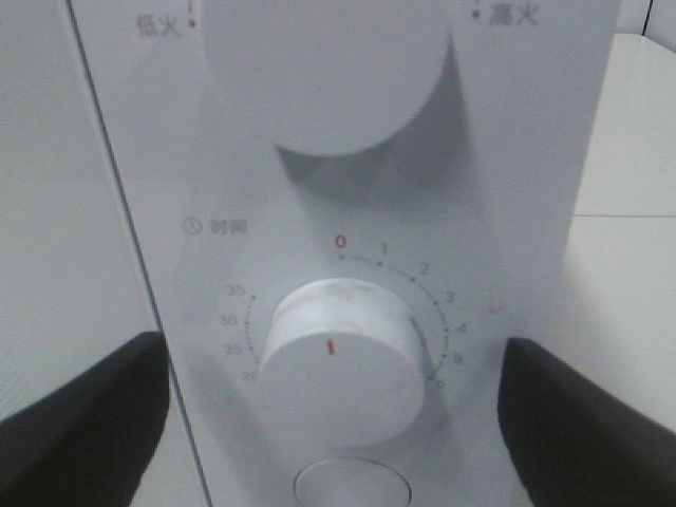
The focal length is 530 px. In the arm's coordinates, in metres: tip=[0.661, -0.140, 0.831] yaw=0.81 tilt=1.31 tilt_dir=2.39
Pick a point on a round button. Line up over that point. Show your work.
Round button: pixel (334, 481)
Going straight down, the gripper lands at: (339, 371)
Gap right in the picture ~ -0.002 m
Gap up in the picture ~ 0.005 m (as if seen from straight overhead; perspective puts the point's pixel below the landing spot)
Picture right, in the arm's axes = (cos(yaw), sin(yaw)) = (cos(0.81), sin(0.81)) = (0.689, 0.724)
Picture up, in the arm's axes = (-sin(yaw), cos(yaw)) = (-0.724, 0.689)
Move = gap right * picture right + gap up * picture up = -0.002 * (0.689, 0.724) + 0.005 * (-0.724, 0.689) = (-0.005, 0.002) m
New position = tip + move = (0.661, -0.140) + (-0.005, 0.002) = (0.656, -0.138) m
Distance to move = sqrt((-0.005)**2 + 0.002**2) = 0.005 m
Lined up to begin with (within 0.02 m)? 0.005 < 0.02, so yes
